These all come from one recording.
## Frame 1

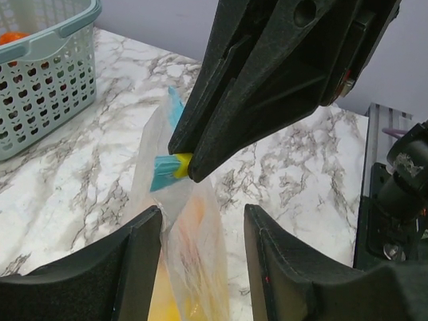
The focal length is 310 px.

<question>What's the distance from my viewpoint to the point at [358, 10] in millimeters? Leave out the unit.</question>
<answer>133</answer>
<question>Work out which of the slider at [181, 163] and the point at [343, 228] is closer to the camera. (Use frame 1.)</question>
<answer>slider at [181, 163]</answer>
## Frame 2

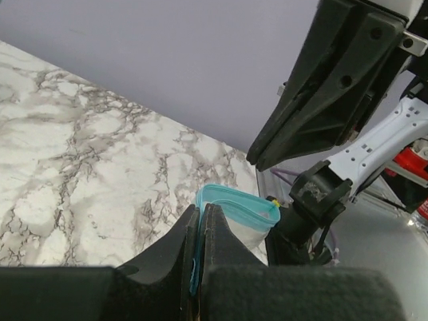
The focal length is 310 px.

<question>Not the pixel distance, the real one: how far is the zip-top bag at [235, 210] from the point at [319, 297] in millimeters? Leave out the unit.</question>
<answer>144</answer>
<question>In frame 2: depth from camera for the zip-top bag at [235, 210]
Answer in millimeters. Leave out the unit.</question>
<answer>174</answer>
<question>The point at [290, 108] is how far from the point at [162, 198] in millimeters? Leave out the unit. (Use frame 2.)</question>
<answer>323</answer>
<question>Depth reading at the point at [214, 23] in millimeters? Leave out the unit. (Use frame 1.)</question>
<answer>131</answer>
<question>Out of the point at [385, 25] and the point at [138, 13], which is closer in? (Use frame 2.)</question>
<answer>point at [385, 25]</answer>
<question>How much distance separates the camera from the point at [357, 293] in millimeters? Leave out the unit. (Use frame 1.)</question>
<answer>40</answer>
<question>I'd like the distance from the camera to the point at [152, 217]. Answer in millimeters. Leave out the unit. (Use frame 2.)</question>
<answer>452</answer>
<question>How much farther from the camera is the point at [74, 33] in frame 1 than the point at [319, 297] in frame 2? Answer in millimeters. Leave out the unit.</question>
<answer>421</answer>
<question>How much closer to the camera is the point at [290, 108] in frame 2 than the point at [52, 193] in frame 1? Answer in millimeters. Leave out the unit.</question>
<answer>217</answer>
